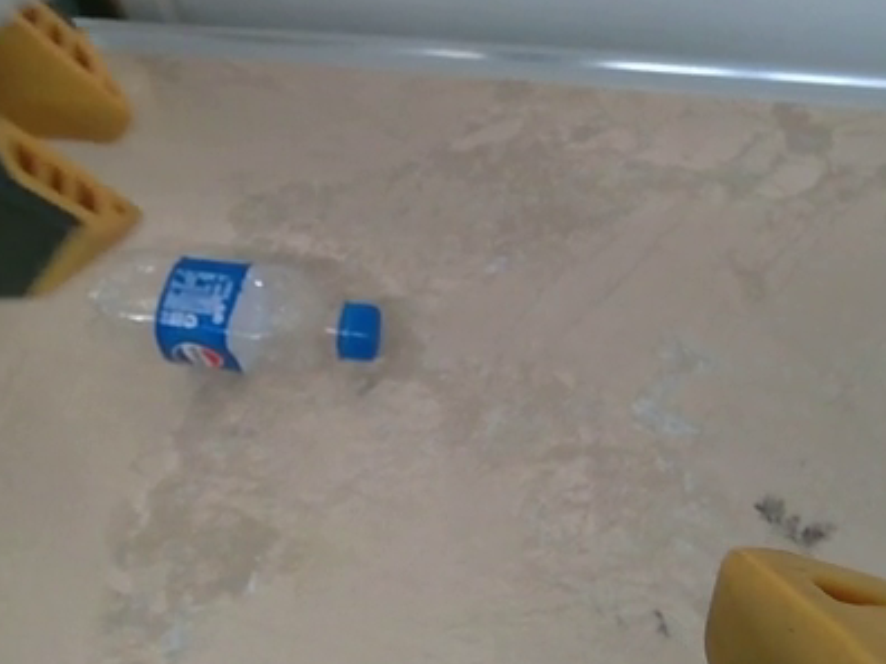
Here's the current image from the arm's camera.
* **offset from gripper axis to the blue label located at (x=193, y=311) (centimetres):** left by 8 / down by 15
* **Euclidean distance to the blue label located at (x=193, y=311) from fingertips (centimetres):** 37
